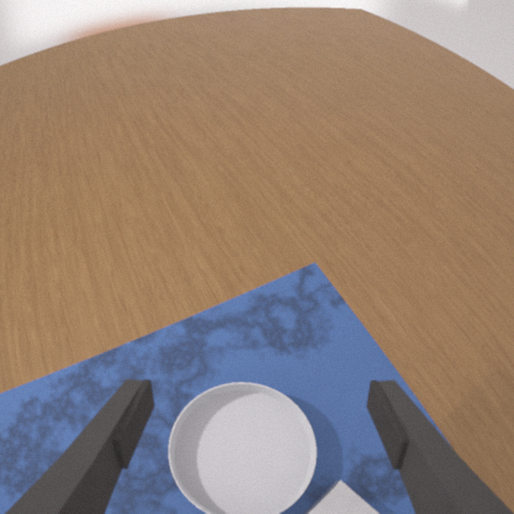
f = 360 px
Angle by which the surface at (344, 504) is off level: 0 deg
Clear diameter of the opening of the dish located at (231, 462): 12 centimetres
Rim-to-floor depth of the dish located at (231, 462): 2 centimetres
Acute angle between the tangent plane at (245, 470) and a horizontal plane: 0 deg
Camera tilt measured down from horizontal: 52 deg
